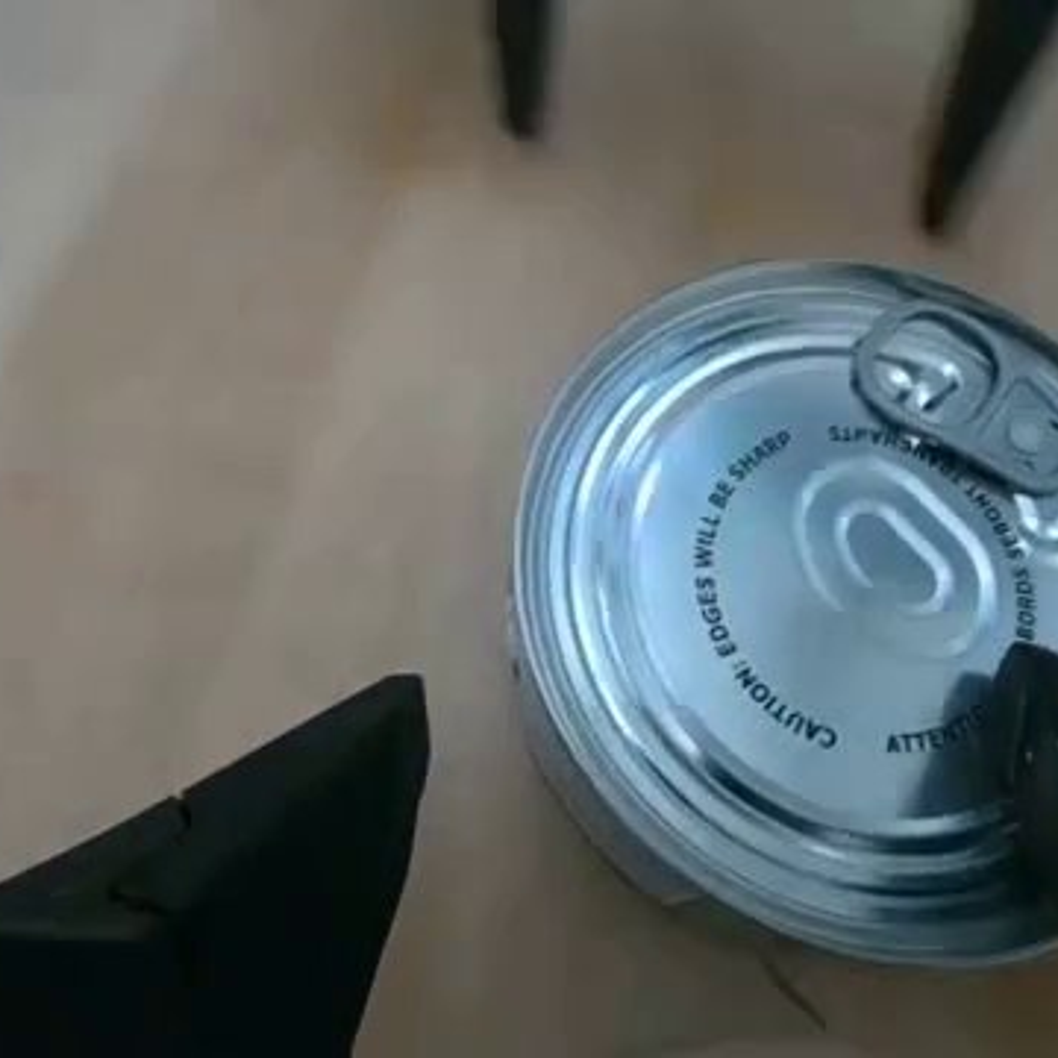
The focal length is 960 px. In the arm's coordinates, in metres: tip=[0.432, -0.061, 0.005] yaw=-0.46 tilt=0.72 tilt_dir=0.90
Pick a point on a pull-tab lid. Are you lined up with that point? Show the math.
Pull-tab lid: at (880, 692)
Going straight down, the gripper lands at: (709, 706)
Error right in the picture ≈ 0.017 m
Error up in the picture ≈ 0.001 m
Picture right, in the arm's axes = (cos(yaw), sin(yaw)) = (cos(-0.46), sin(-0.46)) = (0.896, -0.444)
Picture up, in the arm's axes = (-sin(yaw), cos(yaw)) = (0.444, 0.896)
Move = error right * picture right + error up * picture up = 0.017 * (0.896, -0.444) + 0.001 * (0.444, 0.896) = (0.016, -0.007) m
Target = tip + move = (0.432, -0.061) + (0.016, -0.007) = (0.448, -0.068) m
Length of the move = sqrt(0.016^2 + (-0.007)^2) = 0.017 m
Lined up (within 0.02 m)? 0.017 < 0.02, so yes
